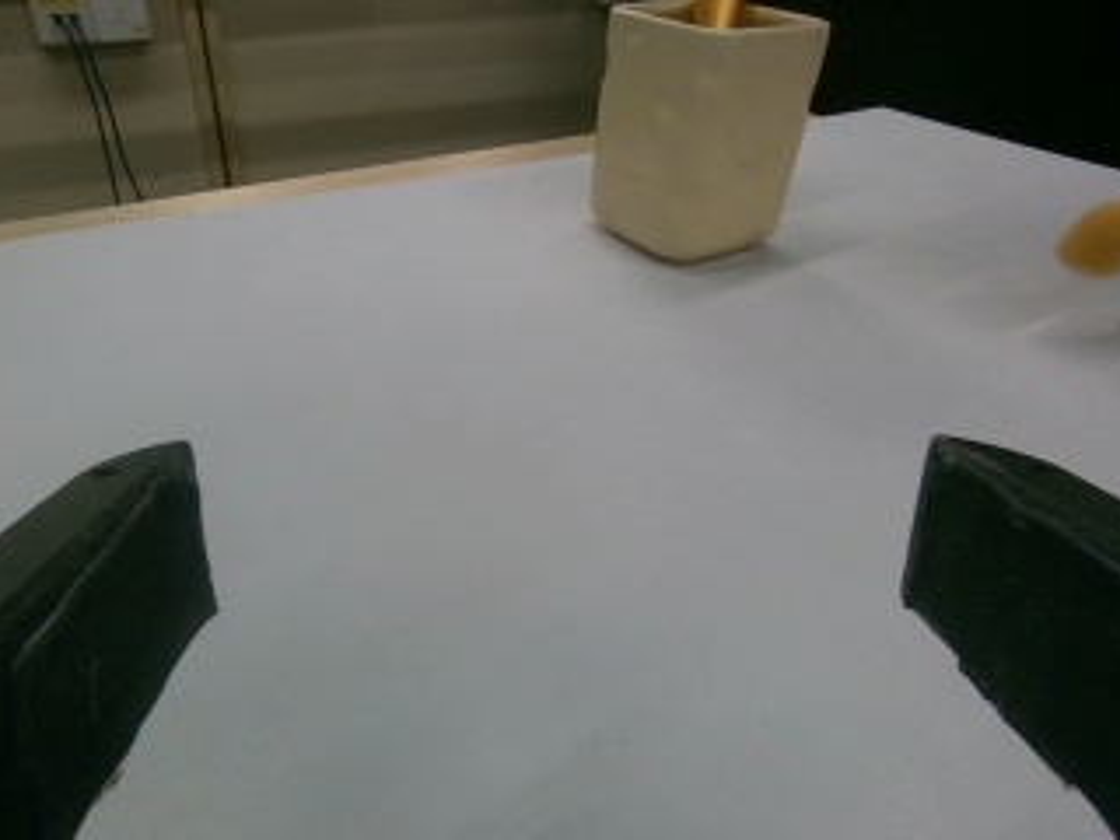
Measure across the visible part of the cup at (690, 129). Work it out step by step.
Real size: about 9.6 cm
Opposite edges: (600, 118), (798, 142)
Apparent size = sqrt((798 - 600)^2 + (142 - 118)^2) = 199 px
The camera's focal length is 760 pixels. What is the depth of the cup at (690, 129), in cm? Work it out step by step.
Depth = focal length * real size / apparent size = 760 * 9.6 / 199 = 36.7 cm
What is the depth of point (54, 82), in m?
1.233
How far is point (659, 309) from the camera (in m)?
0.346
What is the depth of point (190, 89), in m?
1.353
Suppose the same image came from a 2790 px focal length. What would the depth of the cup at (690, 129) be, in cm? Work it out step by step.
Depth = focal length * real size / apparent size = 2790 * 9.6 / 199 = 134.6 cm
